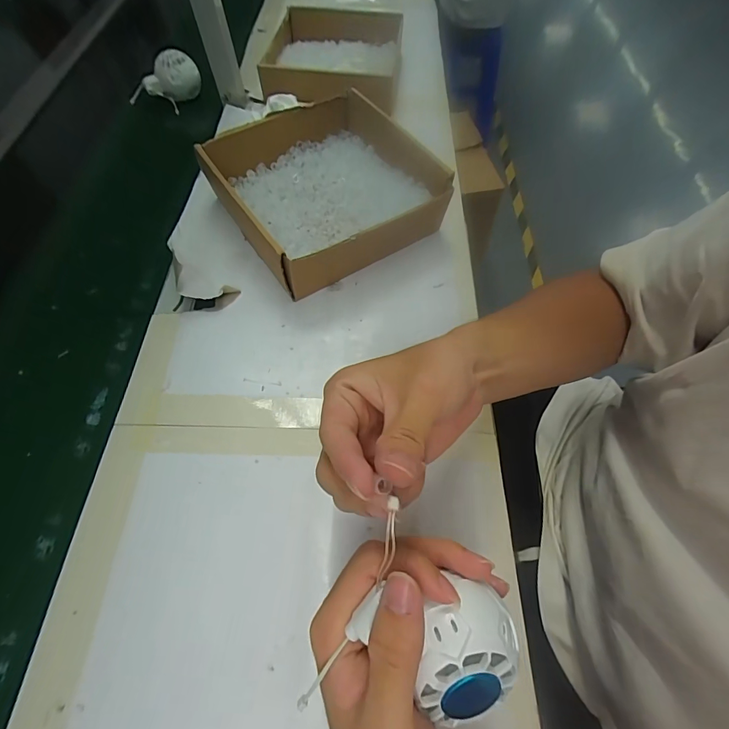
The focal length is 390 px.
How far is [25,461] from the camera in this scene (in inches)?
13.22

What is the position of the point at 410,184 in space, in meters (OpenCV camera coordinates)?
(0.054, -0.210, 0.452)

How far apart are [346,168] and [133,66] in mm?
1400

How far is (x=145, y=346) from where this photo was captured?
0.381m

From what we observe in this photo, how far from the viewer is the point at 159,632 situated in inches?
10.69

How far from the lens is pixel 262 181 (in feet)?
1.545

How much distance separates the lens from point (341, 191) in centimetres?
46.9

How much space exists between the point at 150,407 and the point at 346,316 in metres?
0.201

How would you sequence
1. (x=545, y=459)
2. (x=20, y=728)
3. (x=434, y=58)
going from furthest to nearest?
(x=434, y=58)
(x=545, y=459)
(x=20, y=728)

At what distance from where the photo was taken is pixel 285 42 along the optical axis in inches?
24.13

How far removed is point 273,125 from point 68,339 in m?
0.329

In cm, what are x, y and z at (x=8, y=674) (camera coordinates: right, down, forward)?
(-24.5, 21.3, 26.6)

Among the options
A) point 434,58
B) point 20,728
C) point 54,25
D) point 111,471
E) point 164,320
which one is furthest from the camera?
point 54,25

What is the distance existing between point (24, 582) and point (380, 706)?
303 mm

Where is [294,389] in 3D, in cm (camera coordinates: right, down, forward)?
(-6.5, 2.3, 36.2)

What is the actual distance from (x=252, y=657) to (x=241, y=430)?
0.536 feet

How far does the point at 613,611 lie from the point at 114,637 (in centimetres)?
37.0

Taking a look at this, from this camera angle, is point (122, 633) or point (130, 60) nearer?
point (122, 633)

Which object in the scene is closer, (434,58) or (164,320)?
(164,320)

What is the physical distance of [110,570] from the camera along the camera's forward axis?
0.290 metres

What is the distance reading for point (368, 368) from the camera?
22.8 cm

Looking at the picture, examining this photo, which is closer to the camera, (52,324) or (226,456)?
(226,456)

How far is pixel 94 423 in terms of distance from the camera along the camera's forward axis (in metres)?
0.351
